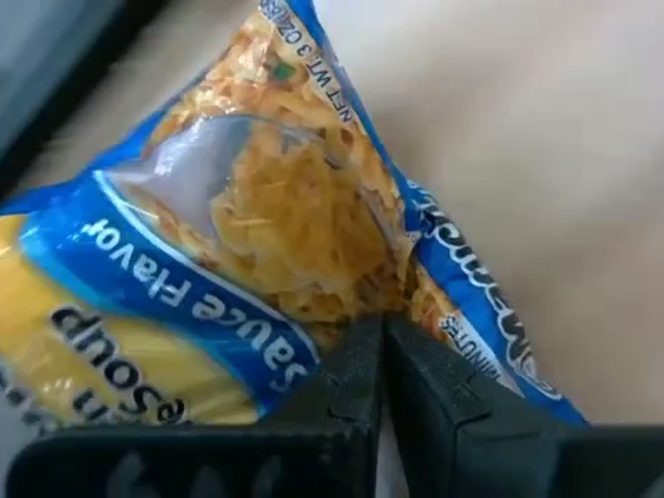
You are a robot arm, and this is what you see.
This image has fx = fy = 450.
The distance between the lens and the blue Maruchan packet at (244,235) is 8 centimeters.
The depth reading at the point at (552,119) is 10 centimeters.
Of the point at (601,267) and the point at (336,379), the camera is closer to the point at (336,379).
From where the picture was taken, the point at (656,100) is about 9 centimeters away.
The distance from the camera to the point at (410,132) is 11 centimeters.
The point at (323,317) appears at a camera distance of 9 centimeters.
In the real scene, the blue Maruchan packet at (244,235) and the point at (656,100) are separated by 9 centimeters, point to point.
